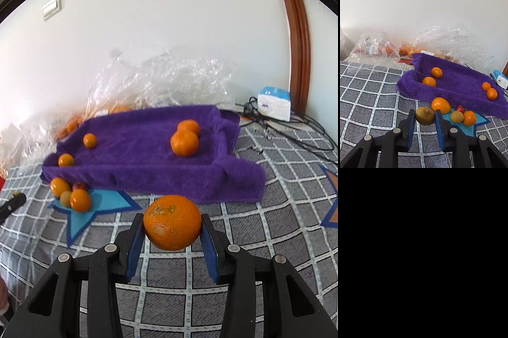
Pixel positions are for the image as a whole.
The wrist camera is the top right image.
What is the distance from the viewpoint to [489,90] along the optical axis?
0.277 metres

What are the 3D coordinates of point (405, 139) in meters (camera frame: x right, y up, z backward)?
(-0.016, -0.045, -0.069)

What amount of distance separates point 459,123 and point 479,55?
1.279 ft

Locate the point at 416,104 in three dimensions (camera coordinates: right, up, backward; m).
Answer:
(-0.016, -0.042, -0.195)

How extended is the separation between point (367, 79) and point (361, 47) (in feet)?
0.440

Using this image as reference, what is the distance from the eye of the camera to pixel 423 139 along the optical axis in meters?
0.135

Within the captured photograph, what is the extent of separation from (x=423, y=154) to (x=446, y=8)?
0.549m

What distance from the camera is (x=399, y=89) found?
0.653ft

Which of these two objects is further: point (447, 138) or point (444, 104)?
point (444, 104)

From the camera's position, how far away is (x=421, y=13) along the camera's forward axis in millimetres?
375

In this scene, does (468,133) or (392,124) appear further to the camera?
(468,133)

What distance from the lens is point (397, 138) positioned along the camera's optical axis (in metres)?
0.068

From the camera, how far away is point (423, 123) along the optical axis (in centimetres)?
10.7

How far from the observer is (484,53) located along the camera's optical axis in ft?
1.306

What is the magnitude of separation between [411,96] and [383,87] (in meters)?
0.070

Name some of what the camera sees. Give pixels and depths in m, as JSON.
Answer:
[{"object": "brown-green round fruit", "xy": [425, 116], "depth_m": 0.106}, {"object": "purple towel", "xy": [459, 87], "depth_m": 0.287}, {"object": "orange fruit", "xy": [440, 105], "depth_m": 0.179}, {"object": "grey checked cloth", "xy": [355, 98], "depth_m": 0.159}, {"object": "red fruit", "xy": [459, 109], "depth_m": 0.189}]

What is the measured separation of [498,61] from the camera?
52.5cm

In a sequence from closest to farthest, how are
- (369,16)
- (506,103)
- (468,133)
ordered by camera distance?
1. (468,133)
2. (506,103)
3. (369,16)
